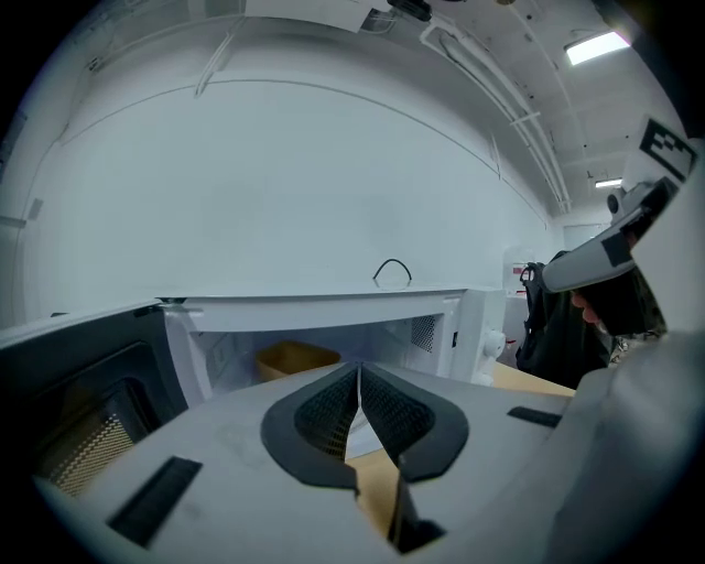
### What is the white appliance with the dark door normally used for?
It looks like a microwave, which is normally used for heating food and drinks.

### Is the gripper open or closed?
The gripper looks closed, with its two finger tips touching or nearly touching.

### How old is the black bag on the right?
I can't tell the bag's age from this photo.

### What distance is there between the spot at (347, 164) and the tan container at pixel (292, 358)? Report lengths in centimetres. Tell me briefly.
Estimated: 81 centimetres.

